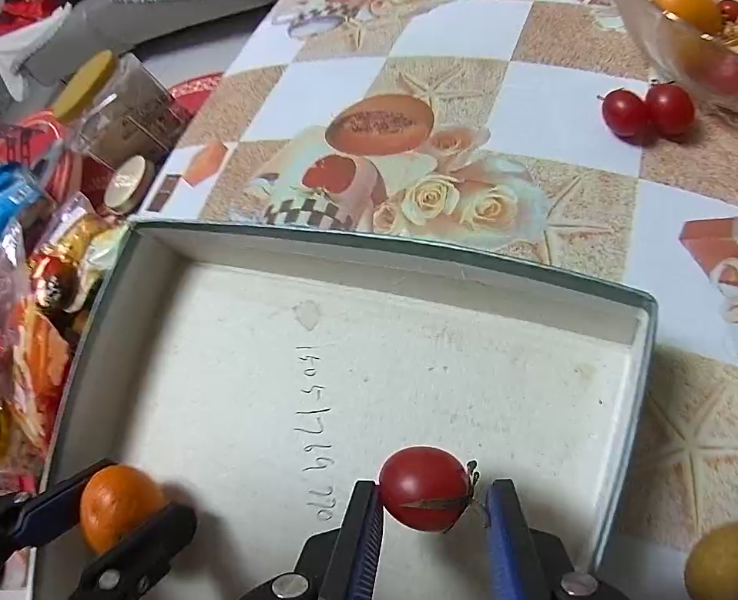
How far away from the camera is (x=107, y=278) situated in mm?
194

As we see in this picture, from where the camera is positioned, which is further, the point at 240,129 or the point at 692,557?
the point at 240,129

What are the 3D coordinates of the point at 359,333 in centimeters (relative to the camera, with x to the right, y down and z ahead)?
(-0.3, 1.2, 17.0)

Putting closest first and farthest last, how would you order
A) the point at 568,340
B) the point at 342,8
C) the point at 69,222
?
the point at 568,340
the point at 342,8
the point at 69,222

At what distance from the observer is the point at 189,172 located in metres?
0.254

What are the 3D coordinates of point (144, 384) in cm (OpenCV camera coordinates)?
(-10.6, 3.5, 20.2)

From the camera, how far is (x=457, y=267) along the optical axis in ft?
0.456

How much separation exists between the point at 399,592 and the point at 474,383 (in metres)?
0.072

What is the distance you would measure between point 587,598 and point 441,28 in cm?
26.3

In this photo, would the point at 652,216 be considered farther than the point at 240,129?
No

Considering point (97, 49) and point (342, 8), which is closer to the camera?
point (342, 8)

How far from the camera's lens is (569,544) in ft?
0.386

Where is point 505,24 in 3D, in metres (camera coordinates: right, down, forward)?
(0.066, -0.152, 0.217)

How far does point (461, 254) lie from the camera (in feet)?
0.435

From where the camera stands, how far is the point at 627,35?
0.189 meters

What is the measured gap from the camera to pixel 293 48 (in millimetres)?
271

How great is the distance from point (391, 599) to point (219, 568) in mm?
71

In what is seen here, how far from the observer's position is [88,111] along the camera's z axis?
46.5cm

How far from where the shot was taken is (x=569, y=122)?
0.582 feet

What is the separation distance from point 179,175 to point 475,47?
17.6 cm

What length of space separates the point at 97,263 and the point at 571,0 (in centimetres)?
46.3

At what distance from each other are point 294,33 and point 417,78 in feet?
0.390

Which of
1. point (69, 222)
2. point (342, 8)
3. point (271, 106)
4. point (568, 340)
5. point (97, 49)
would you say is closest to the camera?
point (568, 340)
